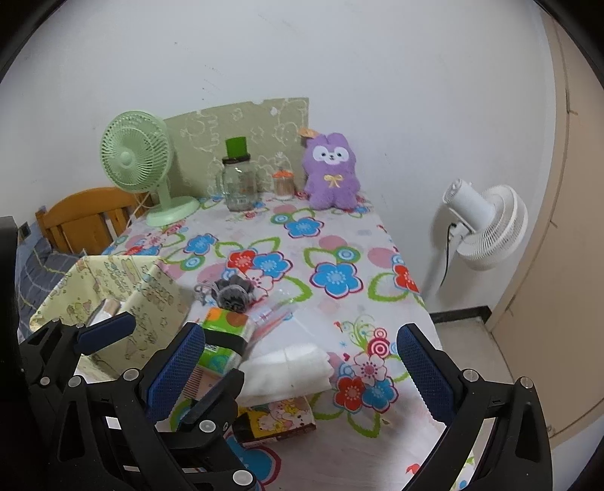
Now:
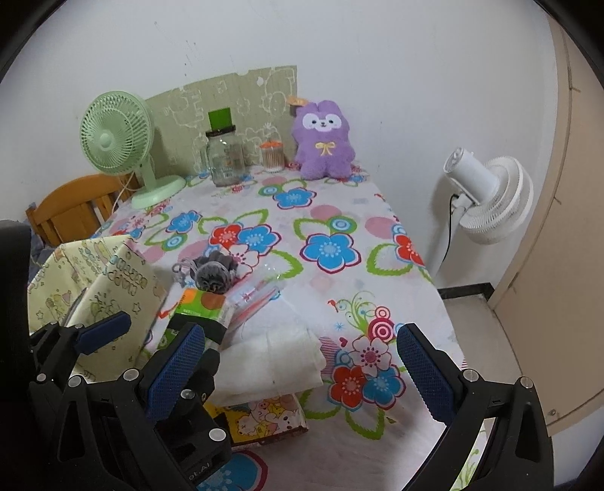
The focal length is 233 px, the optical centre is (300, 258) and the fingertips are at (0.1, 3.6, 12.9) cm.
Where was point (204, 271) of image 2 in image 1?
[227, 293]
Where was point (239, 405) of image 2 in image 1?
[260, 406]
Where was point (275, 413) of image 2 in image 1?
[290, 412]
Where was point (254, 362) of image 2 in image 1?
[275, 369]
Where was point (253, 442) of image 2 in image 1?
[271, 436]
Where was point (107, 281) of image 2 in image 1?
[141, 297]
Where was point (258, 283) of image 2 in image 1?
[274, 305]
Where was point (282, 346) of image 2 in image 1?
[298, 357]
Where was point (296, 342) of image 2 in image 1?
[309, 354]
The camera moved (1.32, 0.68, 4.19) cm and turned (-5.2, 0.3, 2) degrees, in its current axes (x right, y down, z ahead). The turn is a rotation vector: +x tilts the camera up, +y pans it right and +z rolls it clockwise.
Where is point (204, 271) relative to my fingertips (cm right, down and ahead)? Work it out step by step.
Same point in image 1: (227, 293)
Lens distortion: too large to triangulate
Estimated depth ≈ 24.6 cm
Right of the camera ≈ -10.8 cm
Down from the camera ≈ 1.4 cm
Offset = (right, down, depth) - fingertips = (-10.8, 1.4, 24.6) - (0.1, 3.6, 12.9) = (-10.9, -2.2, 11.7) cm
Is that point where the fingertips would close? no
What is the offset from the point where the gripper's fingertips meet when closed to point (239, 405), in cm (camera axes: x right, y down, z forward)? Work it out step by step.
Same point in image 1: (260, 406)
Lens distortion: too large to triangulate
Estimated depth ≈ 14.4 cm
Right of the camera ≈ -4.5 cm
Down from the camera ≈ 10.9 cm
Offset = (right, down, depth) - fingertips = (-4.5, 10.9, 14.4) - (0.1, 3.6, 12.9) = (-4.6, 7.3, 1.5) cm
Is that point where the fingertips would close? no
